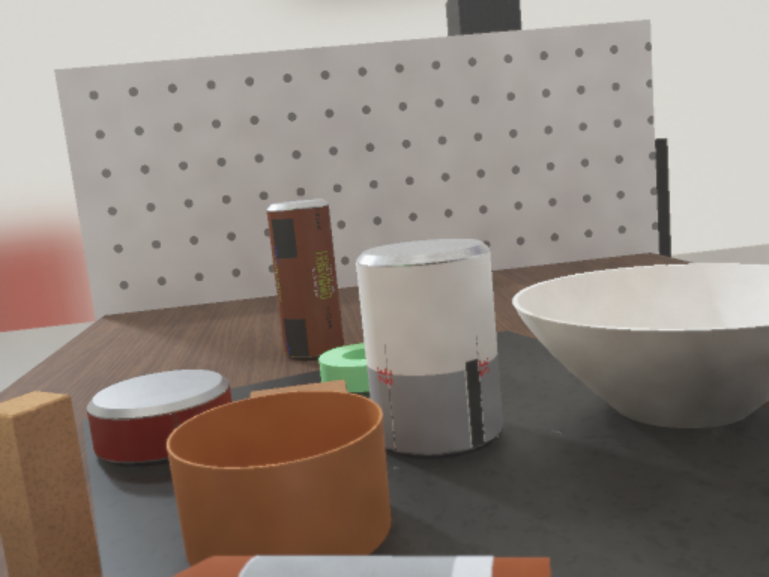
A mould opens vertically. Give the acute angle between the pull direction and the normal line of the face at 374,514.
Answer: Roughly 89 deg
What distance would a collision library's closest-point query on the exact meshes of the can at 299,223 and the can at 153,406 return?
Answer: Roughly 14 centimetres
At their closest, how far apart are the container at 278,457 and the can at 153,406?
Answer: Roughly 7 centimetres
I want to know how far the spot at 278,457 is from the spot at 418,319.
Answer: Roughly 10 centimetres
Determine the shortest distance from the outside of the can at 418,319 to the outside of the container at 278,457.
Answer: Roughly 4 centimetres
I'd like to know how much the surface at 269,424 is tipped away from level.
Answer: Roughly 89 deg
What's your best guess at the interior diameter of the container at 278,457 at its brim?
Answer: Roughly 9 centimetres
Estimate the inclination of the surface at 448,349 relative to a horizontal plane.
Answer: Roughly 90 deg
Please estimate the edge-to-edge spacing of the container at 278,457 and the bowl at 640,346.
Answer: Roughly 11 centimetres
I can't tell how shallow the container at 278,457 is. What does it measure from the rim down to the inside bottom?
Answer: Roughly 5 centimetres
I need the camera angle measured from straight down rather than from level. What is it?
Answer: Roughly 80 deg
